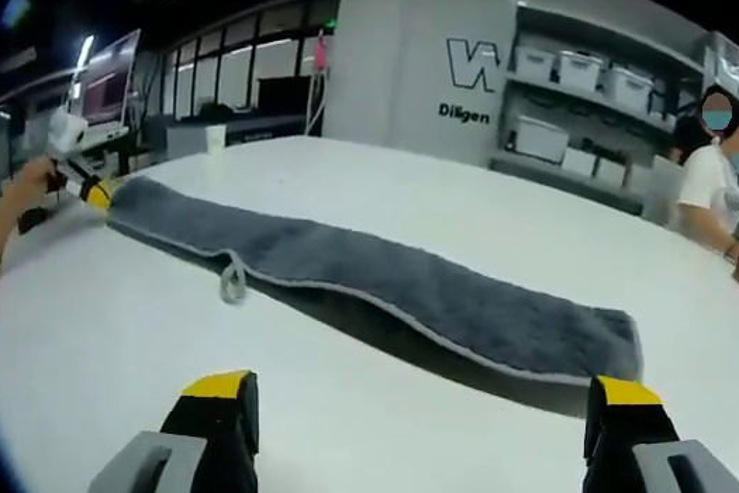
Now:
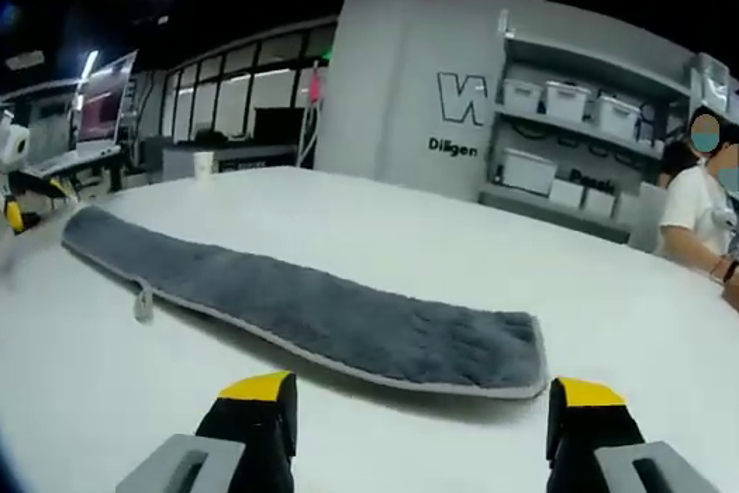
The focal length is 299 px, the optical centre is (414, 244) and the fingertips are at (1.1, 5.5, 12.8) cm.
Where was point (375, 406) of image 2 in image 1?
[467, 389]
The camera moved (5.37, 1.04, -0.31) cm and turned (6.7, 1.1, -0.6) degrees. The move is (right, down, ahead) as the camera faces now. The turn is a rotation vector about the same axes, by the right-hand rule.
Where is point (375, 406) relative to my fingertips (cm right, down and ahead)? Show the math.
In image 1: (467, 389)
Lens distortion: too large to triangulate
Estimated depth ≈ 18.0 cm
Right of the camera ≈ -2.6 cm
Down from the camera ≈ 10.9 cm
Offset = (right, down, depth) - fingertips = (-2.6, 10.9, 18.0) - (1.1, 5.5, 12.8) = (-3.7, 5.4, 5.2) cm
Between the fingers? no
